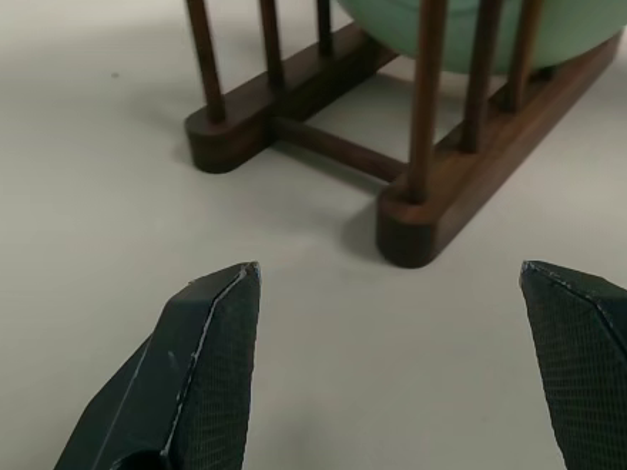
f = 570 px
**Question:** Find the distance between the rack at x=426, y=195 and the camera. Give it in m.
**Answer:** 0.180 meters

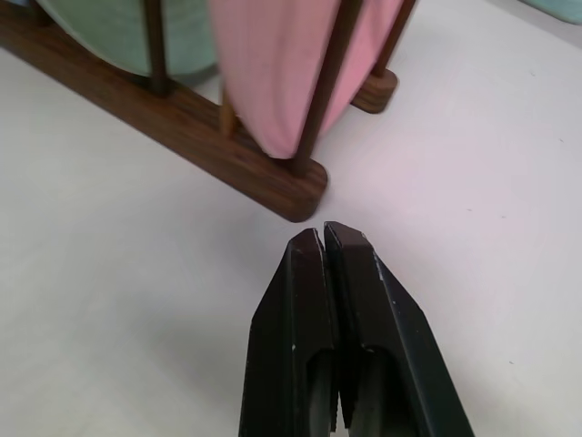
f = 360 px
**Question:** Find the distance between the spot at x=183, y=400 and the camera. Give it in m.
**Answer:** 0.120 meters

